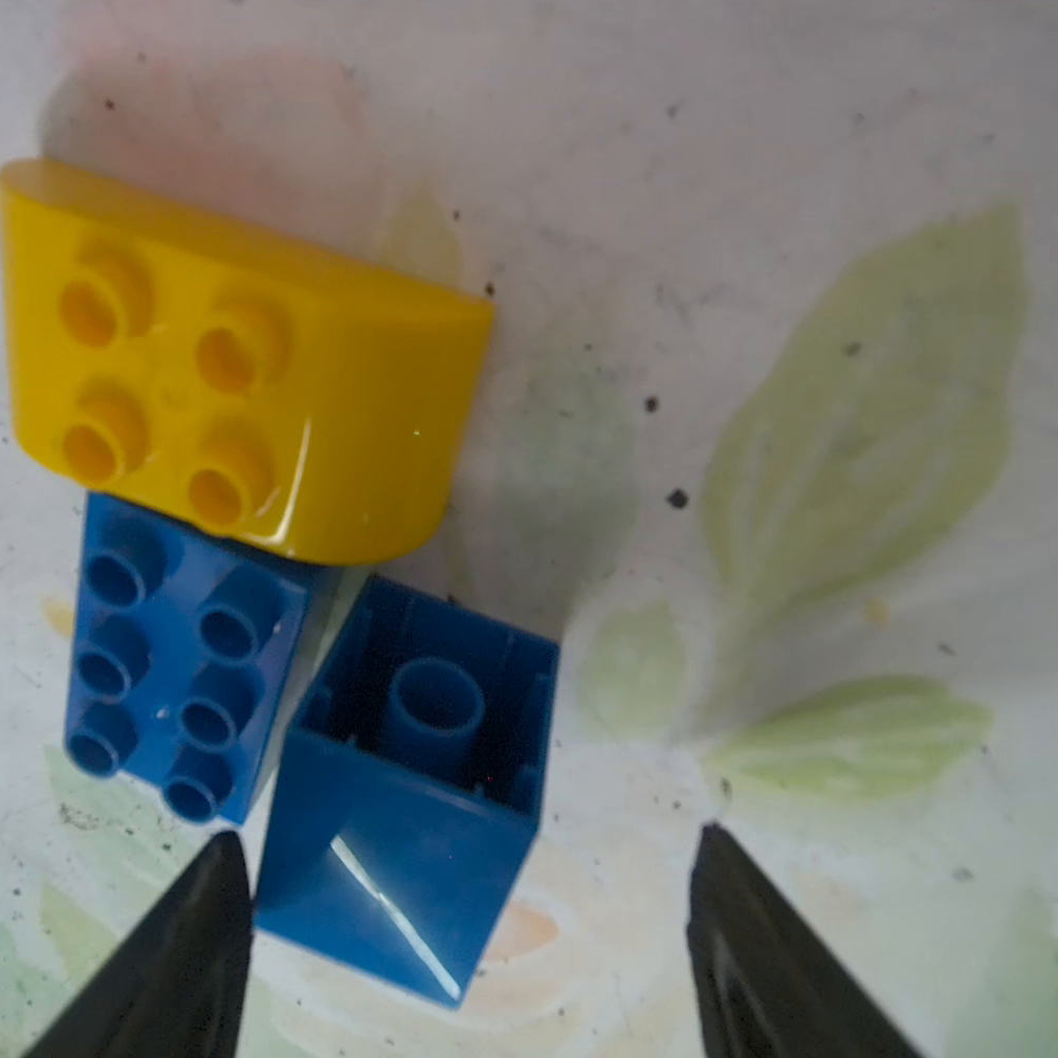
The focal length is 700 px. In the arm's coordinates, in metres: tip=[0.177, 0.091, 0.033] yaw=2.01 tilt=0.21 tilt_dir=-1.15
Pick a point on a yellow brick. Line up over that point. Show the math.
Yellow brick: pixel (246, 356)
Where the gripper would land: (475, 854)
Gap right in the image ≈ -0.027 m
Gap up in the image ≈ 0.062 m
Image right, in the arm's axes = (cos(yaw), sin(yaw)) = (cos(2.01), sin(2.01)) = (-0.425, 0.905)
Image up, in the arm's axes = (-sin(yaw), cos(yaw)) = (-0.905, -0.425)
Move = gap right * image right + gap up * image up = -0.027 * (-0.425, 0.905) + 0.062 * (-0.905, -0.425) = (-0.045, -0.051) m
New position = tip + move = (0.177, 0.091) + (-0.045, -0.051) = (0.132, 0.040) m
Length of the move = sqrt((-0.045)^2 + (-0.051)^2) = 0.068 m
Lined up already (within 0.02 m)? 0.068 >= 0.02, so no
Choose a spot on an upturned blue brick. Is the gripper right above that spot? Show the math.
Upturned blue brick: pixel (409, 780)
Where the gripper would land: (475, 854)
Gap right in the image ≈ -0.007 m
Gap up in the image ≈ 0.018 m
Image right, in the arm's axes = (cos(yaw), sin(yaw)) = (cos(2.01), sin(2.01)) = (-0.425, 0.905)
Image up, in the arm's axes = (-sin(yaw), cos(yaw)) = (-0.905, -0.425)
Move = gap right * image right + gap up * image up = -0.007 * (-0.425, 0.905) + 0.018 * (-0.905, -0.425) = (-0.013, -0.014) m
New position = tip + move = (0.177, 0.091) + (-0.013, -0.014) = (0.164, 0.077) m
Length of the move = sqrt((-0.013)^2 + (-0.014)^2) = 0.019 m
Lined up (within 0.02 m)? 0.019 < 0.02, so yes
